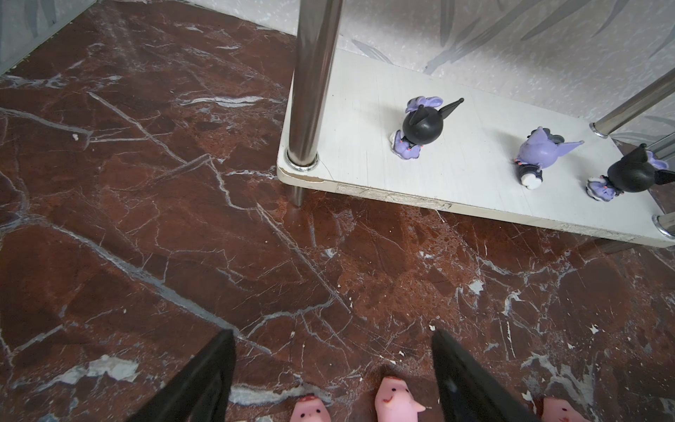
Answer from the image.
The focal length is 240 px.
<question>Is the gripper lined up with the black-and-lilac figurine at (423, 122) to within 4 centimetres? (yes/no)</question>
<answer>no</answer>
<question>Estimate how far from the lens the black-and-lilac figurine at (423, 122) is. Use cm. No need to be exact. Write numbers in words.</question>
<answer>twenty-one centimetres</answer>
